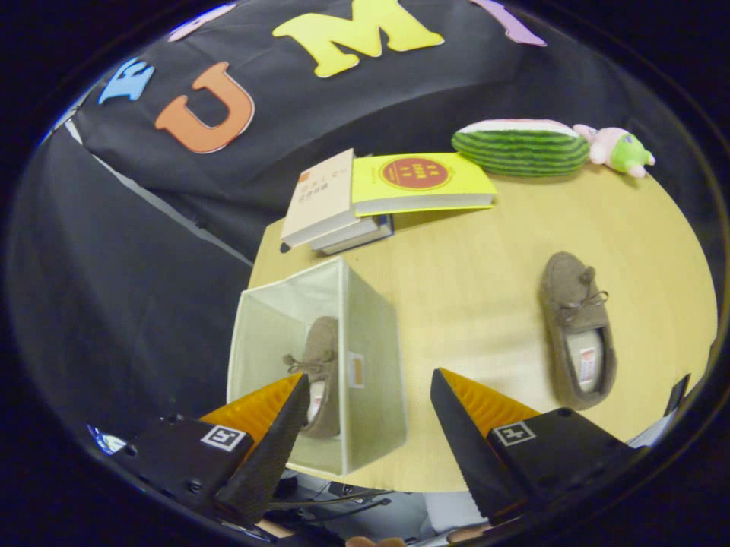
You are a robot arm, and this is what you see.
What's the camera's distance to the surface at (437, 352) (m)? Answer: 0.32 metres
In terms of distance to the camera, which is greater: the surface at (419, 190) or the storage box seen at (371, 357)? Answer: the surface at (419, 190)
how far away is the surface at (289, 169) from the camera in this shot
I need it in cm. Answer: 67 centimetres
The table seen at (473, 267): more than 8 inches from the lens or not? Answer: yes
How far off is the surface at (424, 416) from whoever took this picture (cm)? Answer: 27 centimetres
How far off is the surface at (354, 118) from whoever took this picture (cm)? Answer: 53 centimetres
